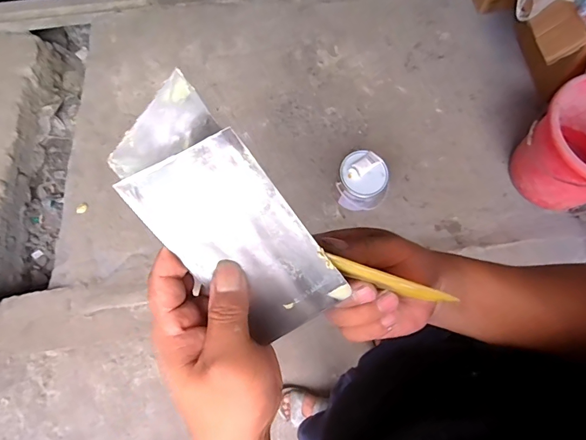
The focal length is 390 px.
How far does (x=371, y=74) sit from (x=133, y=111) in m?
0.929

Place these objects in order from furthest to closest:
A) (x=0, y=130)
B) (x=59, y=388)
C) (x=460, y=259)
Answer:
(x=0, y=130), (x=59, y=388), (x=460, y=259)

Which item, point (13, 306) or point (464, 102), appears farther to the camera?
point (464, 102)

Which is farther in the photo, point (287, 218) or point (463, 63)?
point (463, 63)

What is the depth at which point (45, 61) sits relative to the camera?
66.17 inches

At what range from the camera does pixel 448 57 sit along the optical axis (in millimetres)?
1615

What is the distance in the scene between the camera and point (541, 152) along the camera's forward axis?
1235mm

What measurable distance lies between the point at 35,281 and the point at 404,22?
73.05 inches

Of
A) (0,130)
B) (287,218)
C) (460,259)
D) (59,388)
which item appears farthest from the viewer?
(0,130)

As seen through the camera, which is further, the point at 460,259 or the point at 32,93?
the point at 32,93

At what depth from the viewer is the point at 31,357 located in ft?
3.939

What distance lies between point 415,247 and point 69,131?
1.777 meters

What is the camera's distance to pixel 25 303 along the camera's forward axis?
1240mm

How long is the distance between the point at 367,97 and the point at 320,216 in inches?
20.09

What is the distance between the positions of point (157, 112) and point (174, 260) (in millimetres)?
91

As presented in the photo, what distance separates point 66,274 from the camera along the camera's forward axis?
4.171ft

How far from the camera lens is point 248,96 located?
1547 mm

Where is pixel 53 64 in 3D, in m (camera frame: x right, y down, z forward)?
(-1.057, -0.684, 1.722)

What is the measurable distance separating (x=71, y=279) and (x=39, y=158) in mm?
648

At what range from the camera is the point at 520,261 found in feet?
4.532

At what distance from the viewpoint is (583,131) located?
55.93 inches

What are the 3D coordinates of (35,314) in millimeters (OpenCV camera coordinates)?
(-811, 298, 1240)

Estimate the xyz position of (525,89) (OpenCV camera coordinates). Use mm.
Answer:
(932, -522, 1570)
